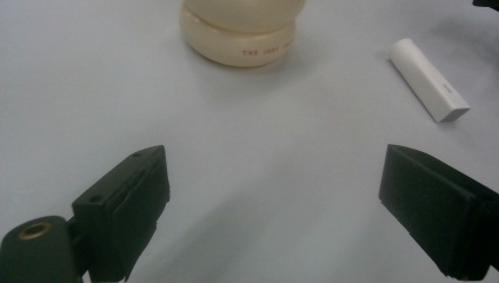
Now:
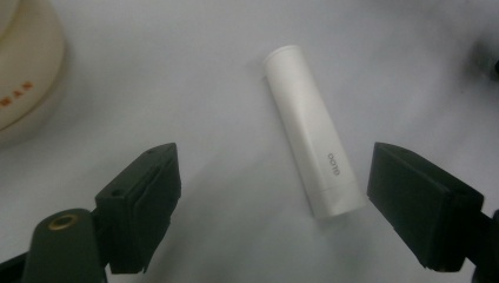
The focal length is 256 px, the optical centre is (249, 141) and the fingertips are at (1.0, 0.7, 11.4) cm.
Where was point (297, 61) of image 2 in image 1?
[412, 45]
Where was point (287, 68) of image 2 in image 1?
[407, 48]
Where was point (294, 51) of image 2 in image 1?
[409, 40]
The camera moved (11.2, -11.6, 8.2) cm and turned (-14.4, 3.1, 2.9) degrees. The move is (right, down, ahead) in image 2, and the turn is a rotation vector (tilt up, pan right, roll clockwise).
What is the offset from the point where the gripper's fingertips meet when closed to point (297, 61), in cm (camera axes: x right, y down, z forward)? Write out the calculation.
Same point in image 1: (412, 45)
Lens distortion: small
Corrected for the turn = (412, 45) rotated by (14.4, -3.1, -2.9) degrees = (407, -42)
Disparity in x = 407 - 297 = 110 px
Pixels from centre = 407 - 249 = 158 px
Depth = (focal length * move right - pixels from centre * move ahead) / disparity = (256 * 11.2 - 158 * 8.2) / 110 = (2867.2 - 1295.6) / 110 = 1571.6 / 110 = 14.3 cm
Right of the camera = (x - centre x) * depth / focal length = (297 - 249) * 14.3 / 256 = 2.7 cm
Down from the camera = (y - centre y) * depth / focal length = (61 - 141) * 14.3 / 256 = -4.5 cm
From the fingertips = (right, down, depth) - fingertips = (2.7, -4.5, 14.3) - (1.0, 0.7, 11.4) = (1.7, -5.2, 2.9) cm
Between the fingers? no
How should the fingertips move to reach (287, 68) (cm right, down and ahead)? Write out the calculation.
Same point in image 1: (407, 48)
Lens distortion: small
Corrected for the turn = (407, 48) rotated by (14.4, -3.1, -2.9) degrees = (402, -38)
Disparity in x = 402 - 287 = 115 px
Pixels from centre = 402 - 249 = 153 px
Depth = (focal length * move right - pixels from centre * move ahead) / disparity = (256 * 11.2 - 153 * 8.2) / 115 = (2867.2 - 1254.6) / 115 = 1612.6 / 115 = 14.0 cm
Right of the camera = (x - centre x) * depth / focal length = (287 - 249) * 14.0 / 256 = 2.1 cm
Down from the camera = (y - centre y) * depth / focal length = (68 - 141) * 14.0 / 256 = -4.0 cm
From the fingertips = (right, down, depth) - fingertips = (2.1, -4.0, 14.0) - (1.0, 0.7, 11.4) = (1.1, -4.7, 2.6) cm
Between the fingers? no
